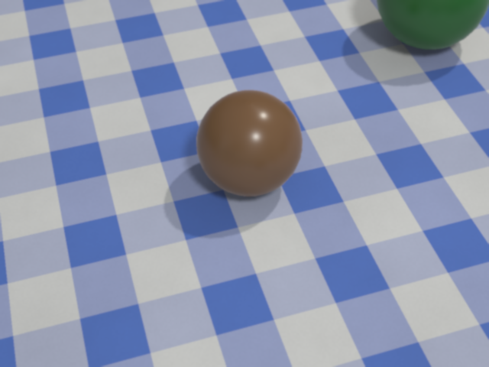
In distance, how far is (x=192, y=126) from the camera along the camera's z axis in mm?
318

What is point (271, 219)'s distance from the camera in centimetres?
28.2

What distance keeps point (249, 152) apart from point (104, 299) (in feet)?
0.234

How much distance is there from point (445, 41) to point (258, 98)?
0.357 feet

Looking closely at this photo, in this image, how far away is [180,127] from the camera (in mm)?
317

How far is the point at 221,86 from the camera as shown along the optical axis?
0.336 metres

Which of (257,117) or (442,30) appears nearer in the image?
(257,117)

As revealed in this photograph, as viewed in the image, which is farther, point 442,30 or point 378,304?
point 442,30

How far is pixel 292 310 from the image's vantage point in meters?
0.254

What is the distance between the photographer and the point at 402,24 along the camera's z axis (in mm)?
329

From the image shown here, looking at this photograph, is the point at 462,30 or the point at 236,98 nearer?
the point at 236,98

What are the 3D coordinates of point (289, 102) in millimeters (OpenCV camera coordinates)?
(20, -36, 327)

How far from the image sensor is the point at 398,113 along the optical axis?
32.1 centimetres

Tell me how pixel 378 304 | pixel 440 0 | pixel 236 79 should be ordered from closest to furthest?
1. pixel 378 304
2. pixel 440 0
3. pixel 236 79

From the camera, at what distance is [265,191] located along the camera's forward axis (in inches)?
10.83

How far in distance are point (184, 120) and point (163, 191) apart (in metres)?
0.042

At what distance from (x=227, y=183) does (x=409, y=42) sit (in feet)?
0.401

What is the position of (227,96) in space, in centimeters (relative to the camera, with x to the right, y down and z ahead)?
(-0.6, -3.2, 27.4)

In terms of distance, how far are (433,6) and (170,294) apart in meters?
0.165

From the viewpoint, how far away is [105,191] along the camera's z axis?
0.293m

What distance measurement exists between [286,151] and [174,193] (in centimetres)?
5.1

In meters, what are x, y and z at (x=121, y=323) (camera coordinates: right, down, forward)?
(-0.041, 0.047, 0.251)

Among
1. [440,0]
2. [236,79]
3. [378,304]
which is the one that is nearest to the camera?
[378,304]
